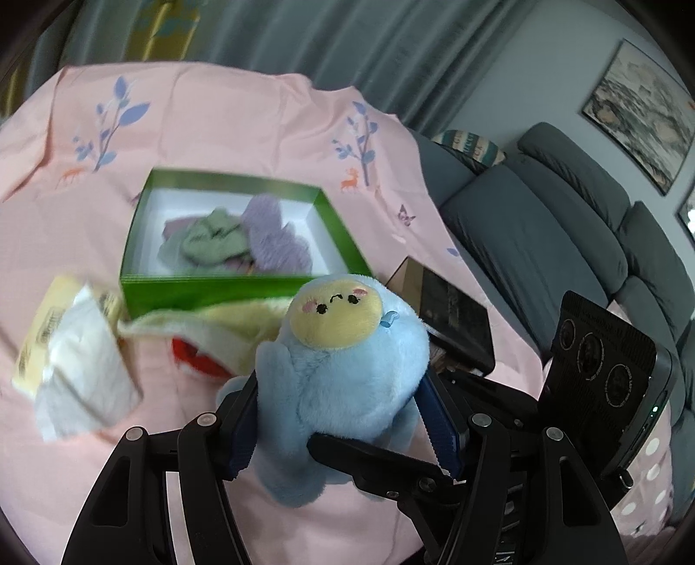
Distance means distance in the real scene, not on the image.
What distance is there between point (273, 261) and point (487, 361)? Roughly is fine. approx. 10 in
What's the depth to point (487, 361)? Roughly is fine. approx. 11 in
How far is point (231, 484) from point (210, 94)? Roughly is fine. approx. 24 in
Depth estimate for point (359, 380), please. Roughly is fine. approx. 4 in
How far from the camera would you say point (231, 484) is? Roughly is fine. approx. 7 in
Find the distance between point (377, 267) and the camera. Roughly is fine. approx. 18 in
